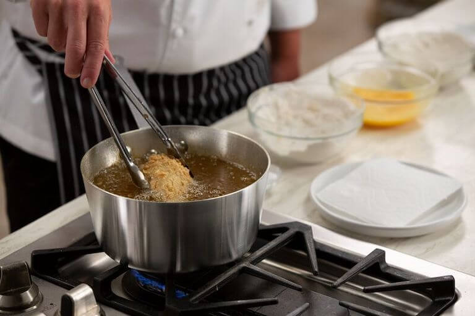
Of the white paper square and the stainless steel saucepan, the more remote from the camera is the white paper square.
The vector from the spot at 1,89 to the glass bowl seen at 303,120 has a length of 0.60 m.
The depth at the bowl of beaten egg seen at 384,87 is 1.80 m.
Of the glass bowl seen at 303,120 and the white plate, the one farther from the camera is the glass bowl.
A string stretched from the white plate seen at 360,227 to the stainless steel saucepan seen at 177,220 would measure 0.32 m.
Of the metal tongs and the spot at 1,89, the camera is closer to the metal tongs.
The spot at 421,185 is at a depth of 1.46 m.
The estimated distance from the bowl of beaten egg seen at 384,87 to the metal tongs seen at 145,115 is 0.64 m.
